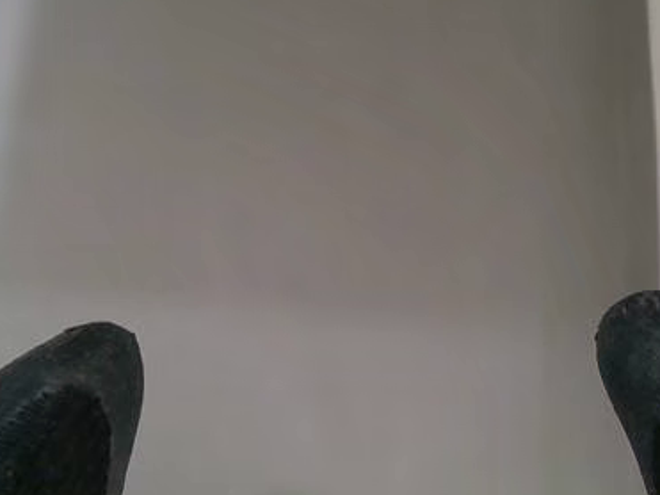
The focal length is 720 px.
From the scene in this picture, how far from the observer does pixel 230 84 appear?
86.7 centimetres

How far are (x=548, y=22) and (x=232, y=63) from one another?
38.4 cm

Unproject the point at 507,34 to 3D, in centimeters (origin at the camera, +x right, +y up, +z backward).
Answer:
(21.4, 25.5, -87.1)

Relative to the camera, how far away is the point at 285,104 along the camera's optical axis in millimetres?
863

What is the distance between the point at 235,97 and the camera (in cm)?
86.4

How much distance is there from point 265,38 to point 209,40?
2.74 inches

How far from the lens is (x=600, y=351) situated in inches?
3.89

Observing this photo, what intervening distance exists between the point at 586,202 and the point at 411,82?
0.24 metres

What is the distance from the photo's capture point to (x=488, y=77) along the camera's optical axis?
0.86 metres

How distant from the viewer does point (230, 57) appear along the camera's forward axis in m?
0.87

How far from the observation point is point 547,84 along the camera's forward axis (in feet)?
2.81

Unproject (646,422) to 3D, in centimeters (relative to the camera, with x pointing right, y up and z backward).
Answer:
(3.7, -2.0, -8.4)

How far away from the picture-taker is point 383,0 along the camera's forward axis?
88.4 cm

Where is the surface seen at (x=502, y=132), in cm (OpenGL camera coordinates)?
(20.2, 13.4, -85.0)

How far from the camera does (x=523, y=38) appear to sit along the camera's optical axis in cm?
86.9
